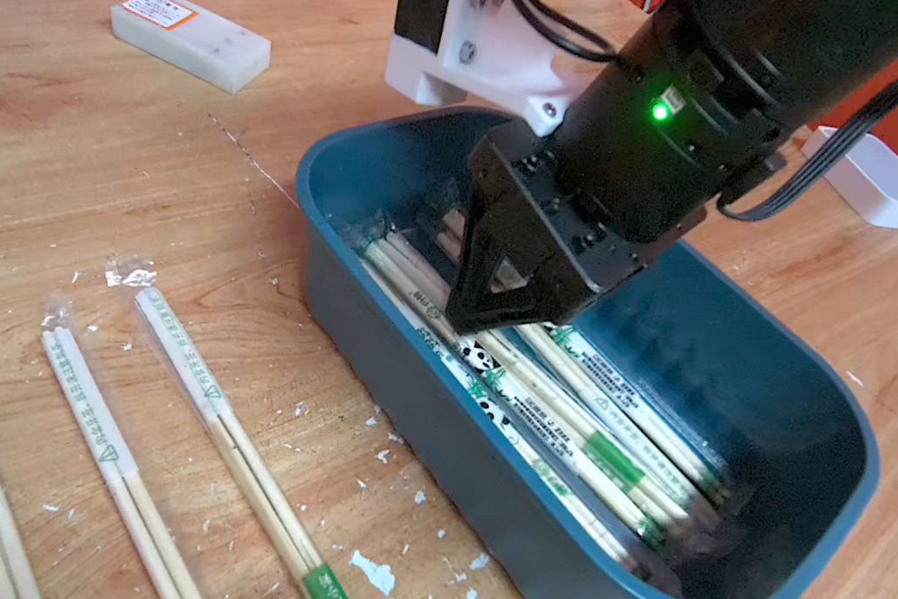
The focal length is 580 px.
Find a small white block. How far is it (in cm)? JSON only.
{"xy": [162, 23], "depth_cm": 39.0}
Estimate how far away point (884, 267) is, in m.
0.450
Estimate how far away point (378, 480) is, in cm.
24.7
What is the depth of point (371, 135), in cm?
28.3
